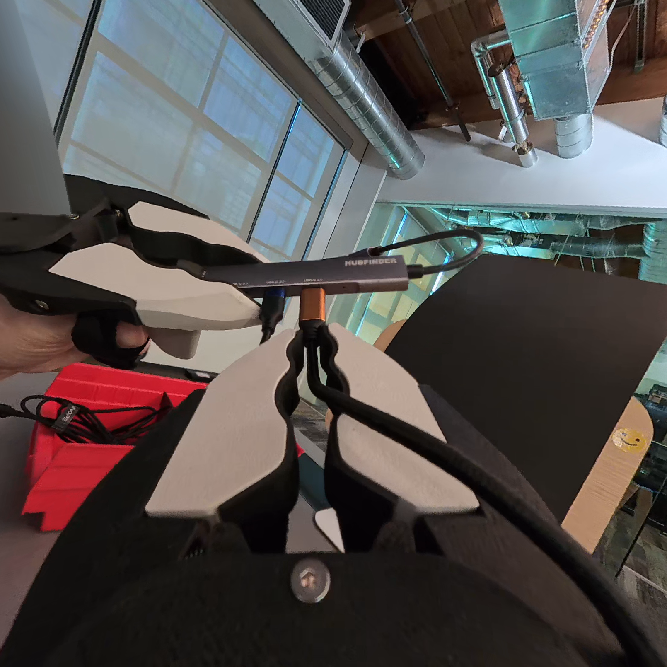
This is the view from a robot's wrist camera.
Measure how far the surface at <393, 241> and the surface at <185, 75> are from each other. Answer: Around 3.10 m
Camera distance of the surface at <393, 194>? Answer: Around 3.63 m
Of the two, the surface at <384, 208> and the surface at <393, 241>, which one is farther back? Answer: The surface at <393, 241>
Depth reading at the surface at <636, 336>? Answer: Around 0.43 m
